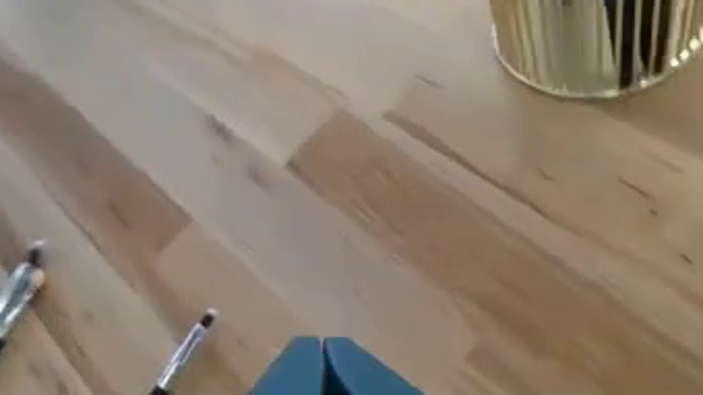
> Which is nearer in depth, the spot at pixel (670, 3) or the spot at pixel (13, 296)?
the spot at pixel (670, 3)
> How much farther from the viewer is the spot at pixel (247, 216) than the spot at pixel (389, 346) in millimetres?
around 47 mm
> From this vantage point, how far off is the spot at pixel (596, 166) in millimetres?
around 258 mm
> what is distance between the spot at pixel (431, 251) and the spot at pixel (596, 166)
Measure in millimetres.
around 66 mm
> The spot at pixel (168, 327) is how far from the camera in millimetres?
around 282 mm
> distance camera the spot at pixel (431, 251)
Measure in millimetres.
around 263 mm
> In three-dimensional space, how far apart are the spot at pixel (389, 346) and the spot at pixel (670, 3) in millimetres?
around 149 mm
